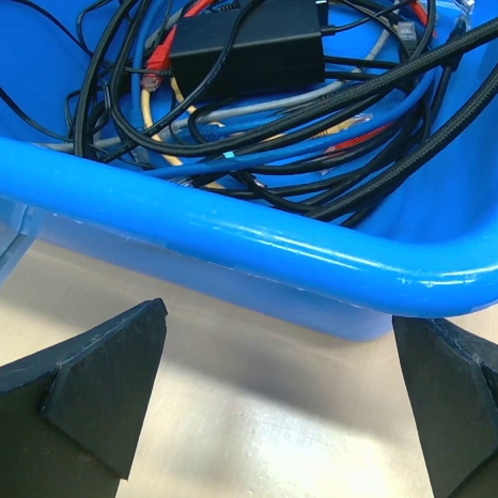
- Check: the blue bin at (378, 257) lies to the left of the end effector?
(1) Yes
(2) No
- 2
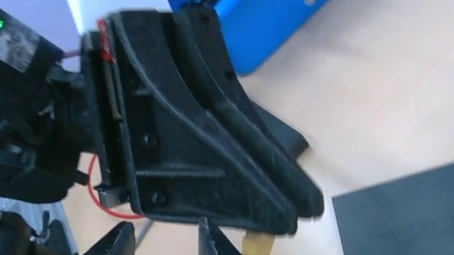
- Check: the switch at (423, 236) lies to the left of the end effector?
(1) No
(2) Yes
- 1
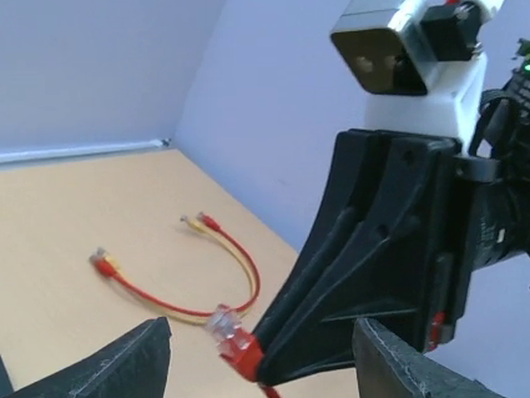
- Check: the plug at (228, 338) lies to the left of the end effector?
(1) Yes
(2) No
- 1
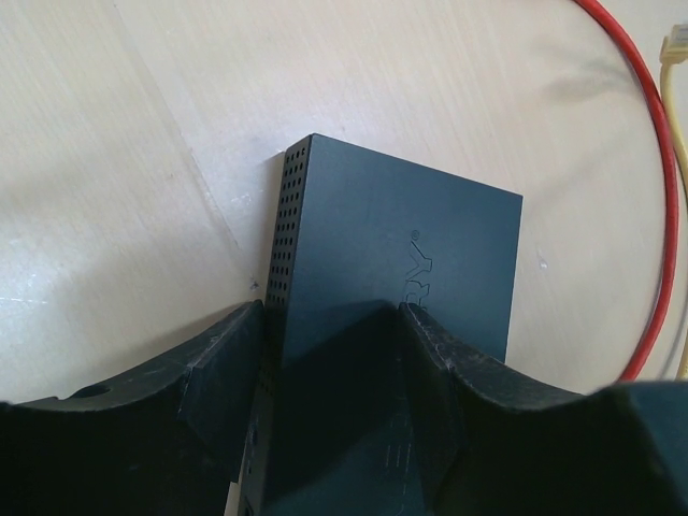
- Check: the flat black plastic switch box at (397, 258) lies to the left of the end effector?
(1) Yes
(2) No
- 2
